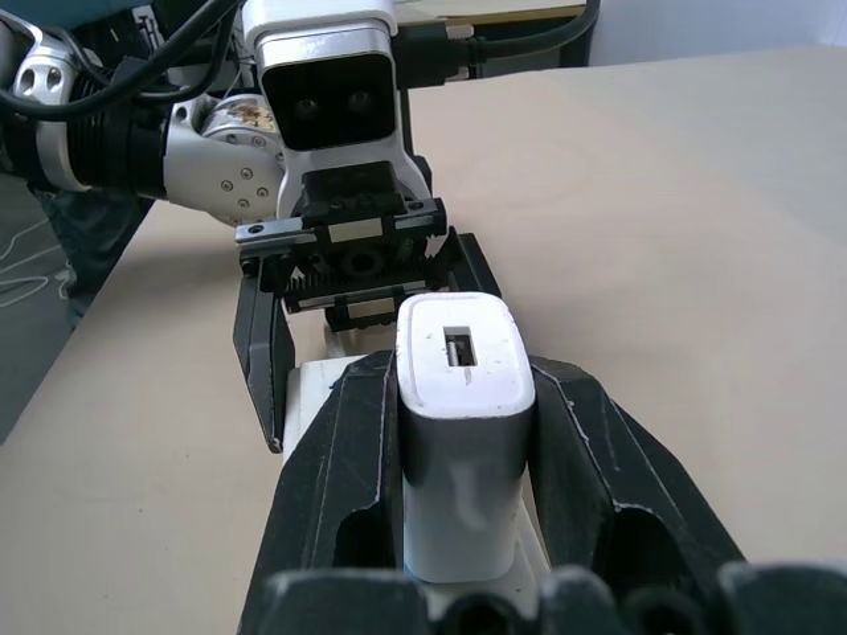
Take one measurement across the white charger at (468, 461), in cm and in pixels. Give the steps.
Real span ~ 5.7 cm
Edge pixels: (461, 292), (473, 582)
Span in the image = sqrt((473 - 461)**2 + (582 - 292)**2) = 290 px
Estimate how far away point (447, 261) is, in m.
0.18
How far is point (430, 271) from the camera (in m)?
0.18
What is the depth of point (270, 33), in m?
0.14
